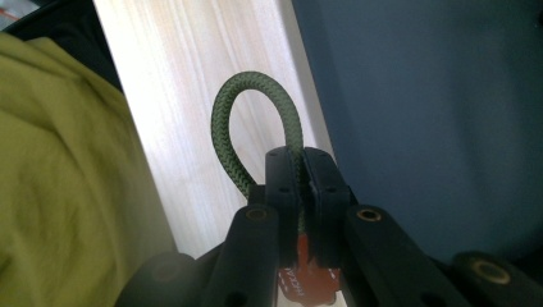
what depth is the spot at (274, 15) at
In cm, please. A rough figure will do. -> 18
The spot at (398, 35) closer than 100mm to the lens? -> no
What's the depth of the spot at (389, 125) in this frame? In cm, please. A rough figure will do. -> 18
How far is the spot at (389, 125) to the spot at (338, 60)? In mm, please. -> 55
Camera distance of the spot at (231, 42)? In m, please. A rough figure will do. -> 0.19
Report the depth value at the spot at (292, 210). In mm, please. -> 77
